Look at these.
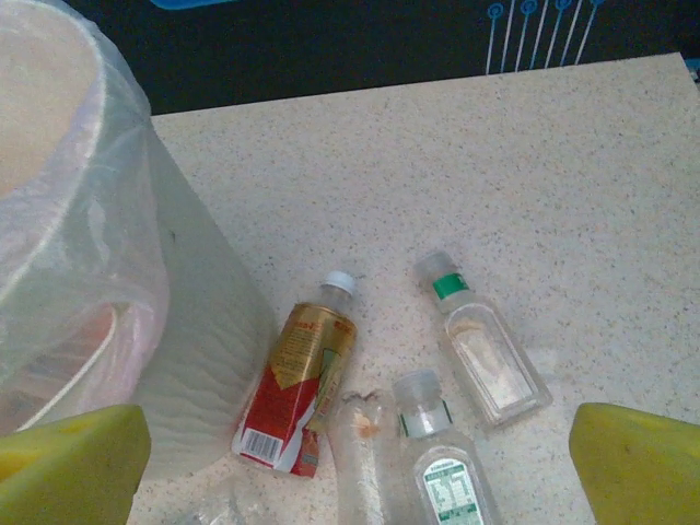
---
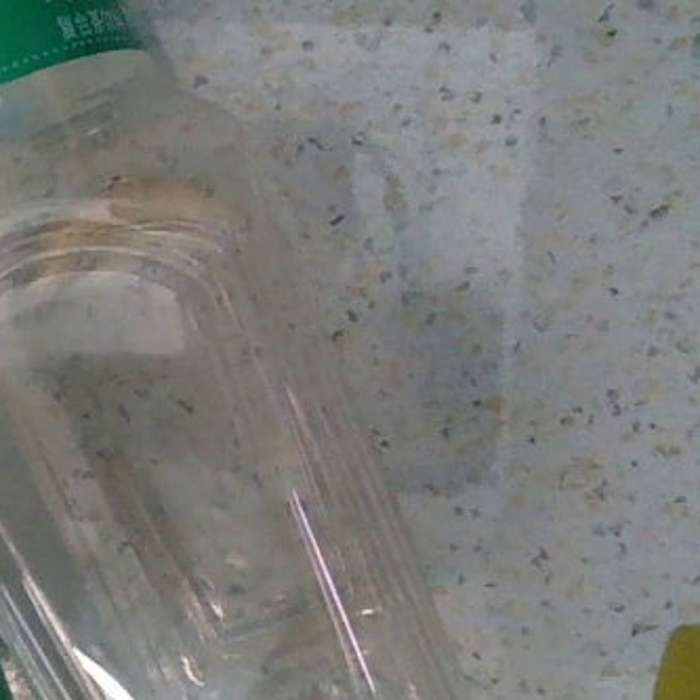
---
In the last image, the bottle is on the left.
